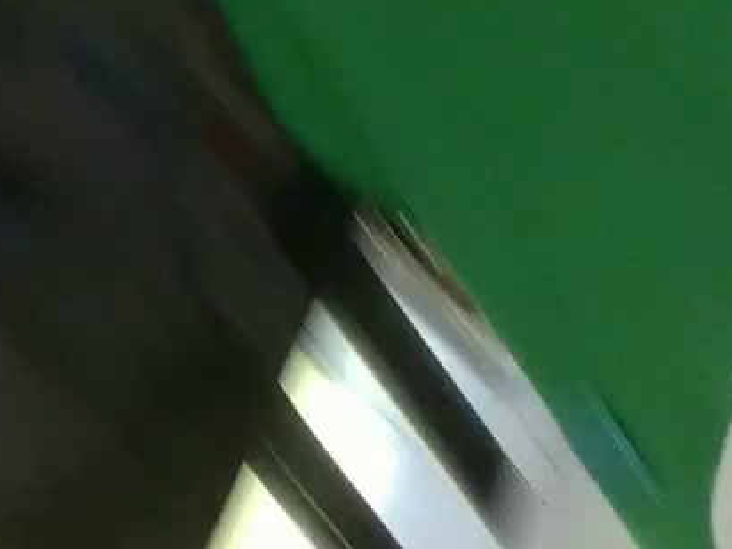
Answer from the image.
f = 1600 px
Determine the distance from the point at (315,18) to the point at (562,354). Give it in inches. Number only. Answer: 5.5
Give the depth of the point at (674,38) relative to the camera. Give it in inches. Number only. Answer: 17.8
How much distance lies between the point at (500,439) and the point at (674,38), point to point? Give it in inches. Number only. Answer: 28.4
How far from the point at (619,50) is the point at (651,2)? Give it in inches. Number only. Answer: 0.7
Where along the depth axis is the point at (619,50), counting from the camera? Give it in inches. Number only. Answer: 18.0
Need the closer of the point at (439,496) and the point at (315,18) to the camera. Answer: point at (315,18)
